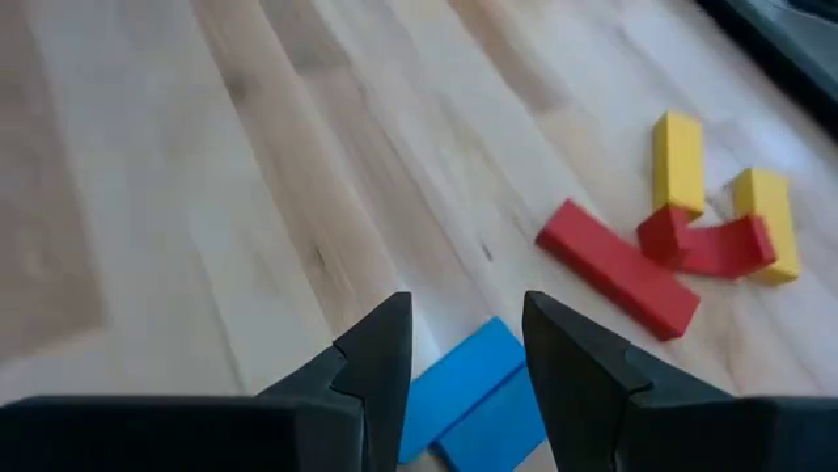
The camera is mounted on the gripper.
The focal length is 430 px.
For someone opposite the camera, to bring the blue block at [466, 374] closer to the yellow block at [678, 155], should I say move it to your left or right?

left

If a robot misplaced the blue block at [466, 374] onto the yellow block at [678, 155]'s location, which direction in the image fixes it, right or left?

left

Going from the bottom of the image toward the top, which do you get to later: the long red block at [630, 279] or the blue block at [466, 374]?

the long red block

